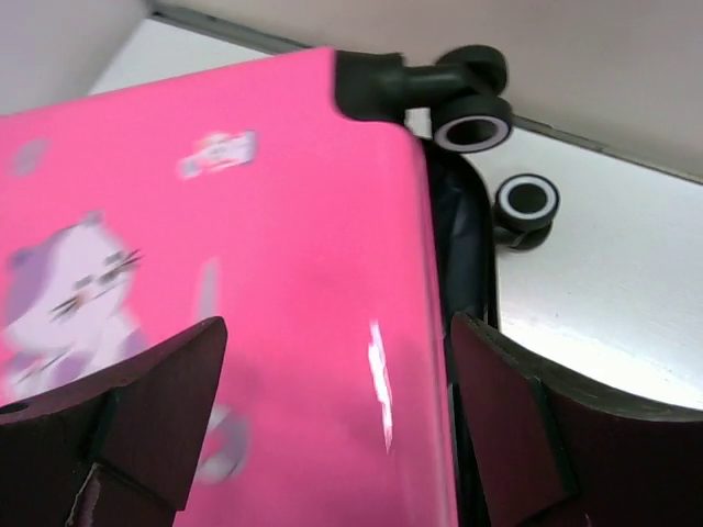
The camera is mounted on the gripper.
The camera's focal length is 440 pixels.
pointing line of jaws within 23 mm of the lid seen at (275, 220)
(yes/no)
no

